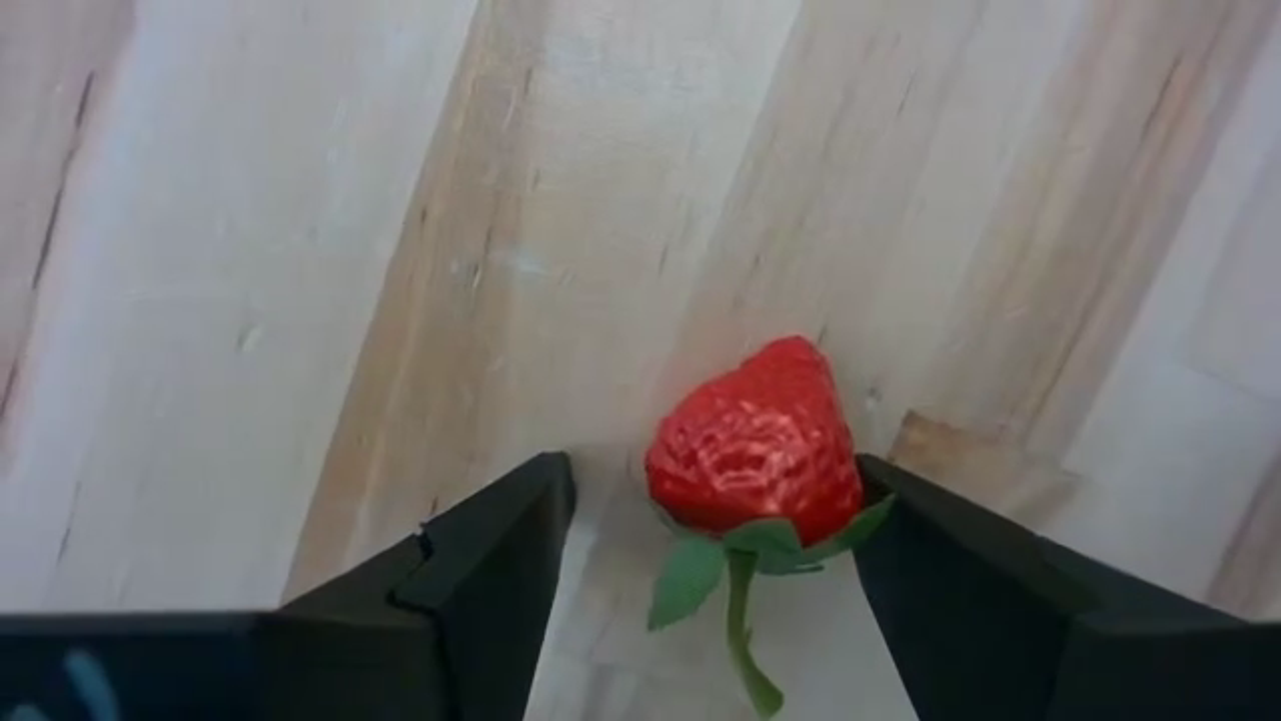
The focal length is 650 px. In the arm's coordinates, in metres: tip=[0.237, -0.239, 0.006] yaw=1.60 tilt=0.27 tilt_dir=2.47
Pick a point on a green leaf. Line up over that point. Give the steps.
Green leaf: at (849, 537)
Spot straight below the gripper: (706, 481)
Offset right in the picture ≈ 0.016 m
Offset up in the picture ≈ -0.002 m
Picture right, in the arm's axes = (cos(yaw), sin(yaw)) = (cos(1.60), sin(1.60)) = (-0.029, 1.000)
Picture up, in the arm's axes = (-sin(yaw), cos(yaw)) = (-1.000, -0.029)
Move = offset right × picture right + offset up × picture up = 0.016 × (-0.029, 1.000) + (-0.002) × (-1.000, -0.029) = (0.002, 0.016) m
Goal = tip + move = (0.237, -0.239) + (0.002, 0.016) = (0.239, -0.223) m
Distance to move = √(0.002² + 0.016²) = 0.016 m
Already lined up (within 0.02 m)? 0.016 < 0.02, so yes
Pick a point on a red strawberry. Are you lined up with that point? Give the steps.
Red strawberry: at (759, 445)
Spot straight below the gripper: (706, 481)
Offset right in the picture ≈ 0.003 m
Offset up in the picture ≈ 0.011 m
Picture right, in the arm's axes = (cos(yaw), sin(yaw)) = (cos(1.60), sin(1.60)) = (-0.029, 1.000)
Picture up, in the arm's axes = (-sin(yaw), cos(yaw)) = (-1.000, -0.029)
Move = offset right × picture right + offset up × picture up = 0.003 × (-0.029, 1.000) + 0.011 × (-1.000, -0.029) = (-0.011, 0.003) m
Goal = tip + move = (0.237, -0.239) + (-0.011, 0.003) = (0.226, -0.236) m
Distance to move = √((-0.011)² + 0.003²) = 0.011 m
Lined up (within 0.02 m)? 0.011 < 0.02, so yes
